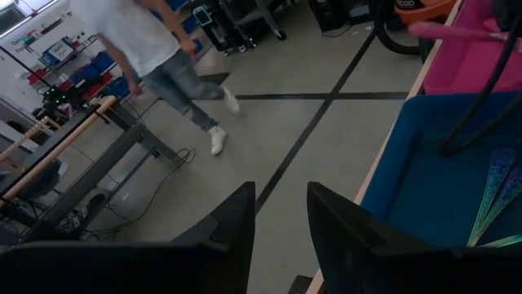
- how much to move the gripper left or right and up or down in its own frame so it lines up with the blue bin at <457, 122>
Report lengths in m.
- Right 0.227 m, then down 0.023 m
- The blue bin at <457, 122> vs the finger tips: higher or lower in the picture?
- Higher
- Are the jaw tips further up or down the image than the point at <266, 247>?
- Up
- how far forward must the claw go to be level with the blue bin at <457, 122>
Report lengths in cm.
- Approx. 21.6 cm
